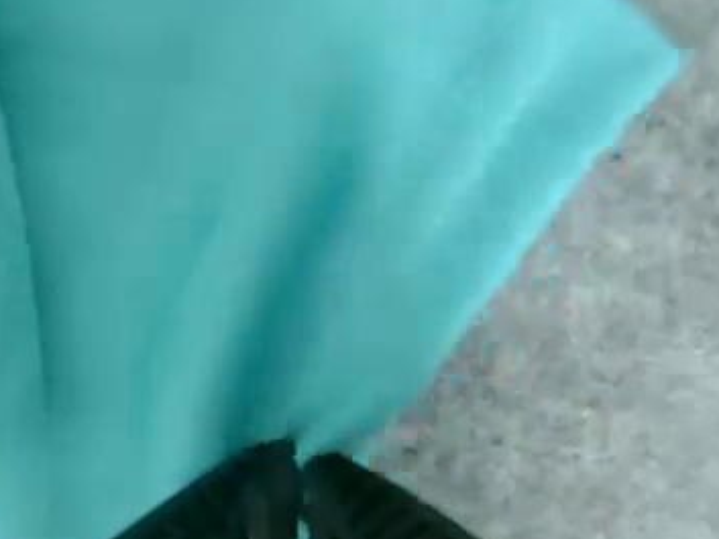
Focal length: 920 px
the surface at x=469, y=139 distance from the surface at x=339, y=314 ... 1.1in.
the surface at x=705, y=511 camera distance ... 5.3in.
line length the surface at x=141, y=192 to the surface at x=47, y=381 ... 1.2in.
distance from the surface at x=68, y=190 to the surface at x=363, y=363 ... 1.7in.
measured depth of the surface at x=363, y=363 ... 4.7in.
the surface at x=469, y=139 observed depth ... 4.4in.
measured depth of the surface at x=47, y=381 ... 4.9in.
